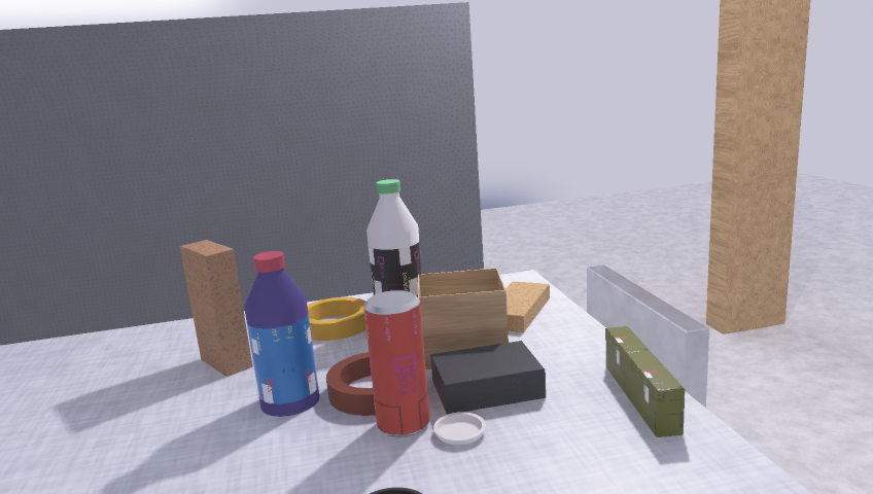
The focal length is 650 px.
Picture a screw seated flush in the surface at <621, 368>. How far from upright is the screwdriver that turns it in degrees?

90°.

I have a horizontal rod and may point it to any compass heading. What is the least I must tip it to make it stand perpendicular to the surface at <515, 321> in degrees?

1°.

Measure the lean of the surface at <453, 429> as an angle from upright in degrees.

90°.

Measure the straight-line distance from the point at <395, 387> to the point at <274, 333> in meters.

0.141 meters.

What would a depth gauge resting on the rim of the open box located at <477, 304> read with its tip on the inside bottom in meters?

0.089 meters.

